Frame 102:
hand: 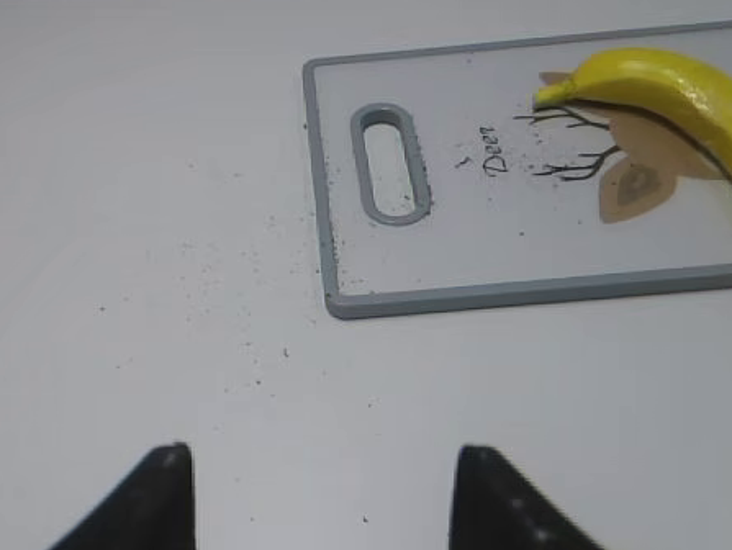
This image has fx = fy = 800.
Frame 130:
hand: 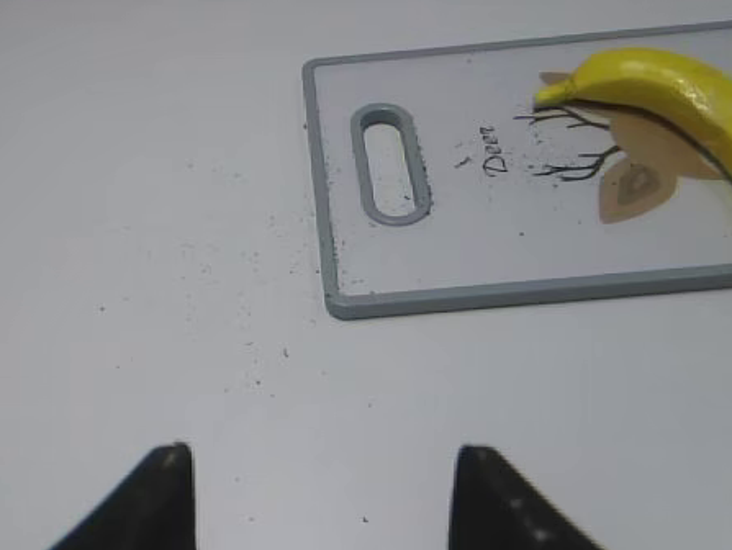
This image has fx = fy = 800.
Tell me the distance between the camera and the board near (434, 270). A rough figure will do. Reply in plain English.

Around 44 cm.

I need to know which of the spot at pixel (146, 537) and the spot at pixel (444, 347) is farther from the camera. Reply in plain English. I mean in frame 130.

That's the spot at pixel (444, 347).

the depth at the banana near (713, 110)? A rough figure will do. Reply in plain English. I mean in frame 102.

Somewhere near 48 cm.

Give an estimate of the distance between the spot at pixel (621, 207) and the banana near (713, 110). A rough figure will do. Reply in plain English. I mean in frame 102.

Approximately 8 cm.

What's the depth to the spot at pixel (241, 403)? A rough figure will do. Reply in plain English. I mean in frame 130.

It's roughly 39 cm from the lens.

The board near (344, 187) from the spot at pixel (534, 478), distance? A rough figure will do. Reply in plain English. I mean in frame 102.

About 38 cm, straight-line.

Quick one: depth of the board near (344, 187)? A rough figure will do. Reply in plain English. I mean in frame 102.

I'd say 48 cm.

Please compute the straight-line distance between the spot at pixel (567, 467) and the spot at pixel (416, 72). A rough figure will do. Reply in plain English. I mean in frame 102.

Roughly 29 cm.

